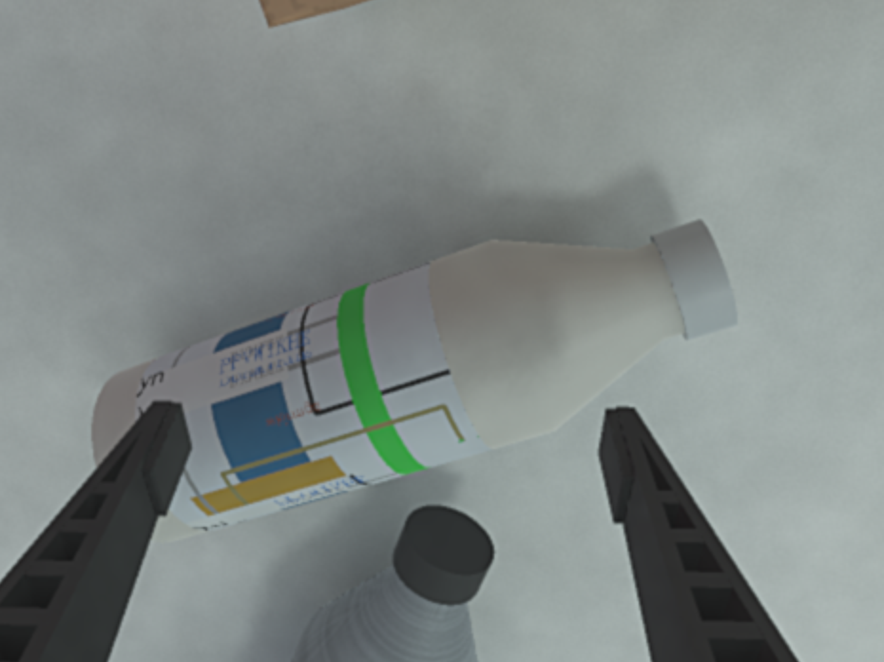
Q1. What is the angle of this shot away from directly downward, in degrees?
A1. 26

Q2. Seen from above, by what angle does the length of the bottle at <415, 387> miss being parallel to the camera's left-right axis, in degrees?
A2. 21

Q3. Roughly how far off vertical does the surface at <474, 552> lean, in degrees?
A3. 0

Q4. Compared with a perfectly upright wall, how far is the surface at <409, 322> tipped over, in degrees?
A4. 40

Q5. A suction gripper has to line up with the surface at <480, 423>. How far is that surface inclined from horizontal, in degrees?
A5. 17

